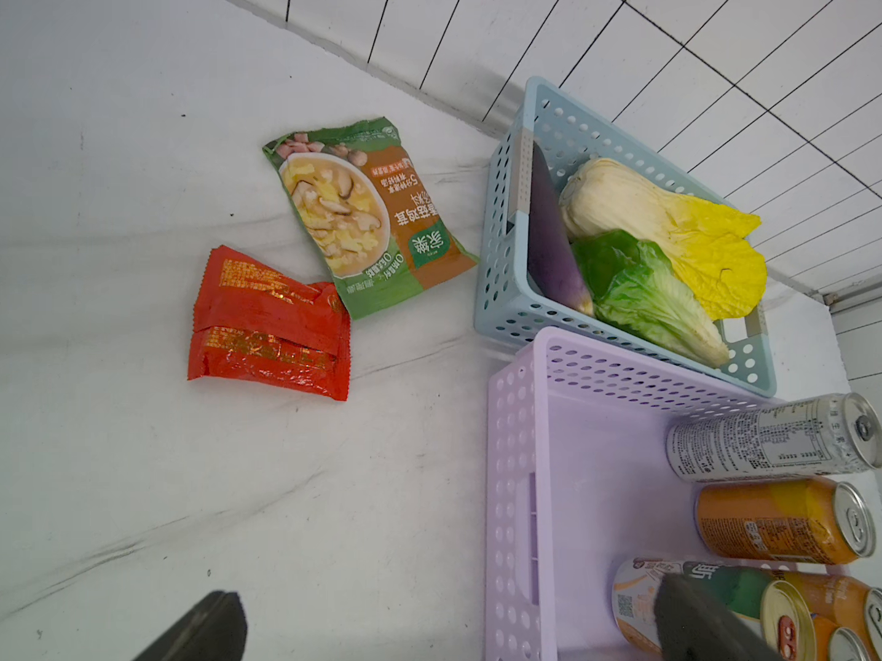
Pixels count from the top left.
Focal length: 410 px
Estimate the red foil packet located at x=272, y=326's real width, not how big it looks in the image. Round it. That'd be about 7cm.
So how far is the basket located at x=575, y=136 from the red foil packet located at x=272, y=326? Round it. Close to 32cm.
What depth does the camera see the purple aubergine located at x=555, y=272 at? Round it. The camera is 34cm from the purple aubergine located at x=555, y=272.
